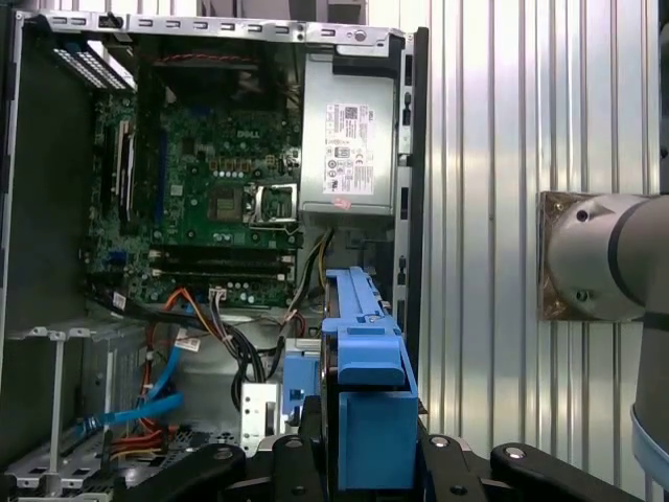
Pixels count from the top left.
From where this photo was taken, how far away is pixel (x=82, y=141)? (in millimeters) Answer: 460 millimetres
Which object lies further away from the lens, the motherboard at (x=225, y=209) or pixel (x=44, y=98)? Answer: The motherboard at (x=225, y=209)
What's the camera's distance to pixel (x=340, y=362)? (in millimeters) Answer: 113 millimetres
Estimate the distance between the camera and pixel (x=467, y=359). (in millimeters) Answer: 511 millimetres
Please tell me the depth of pixel (x=202, y=52) as seen from the camera. (in millimeters) Answer: 345 millimetres
How far off is pixel (x=264, y=140) from whoever took this picture? (in millimeters) Answer: 491 millimetres
camera to pixel (x=574, y=58) distance pls
(in millimeters) Answer: 526 millimetres
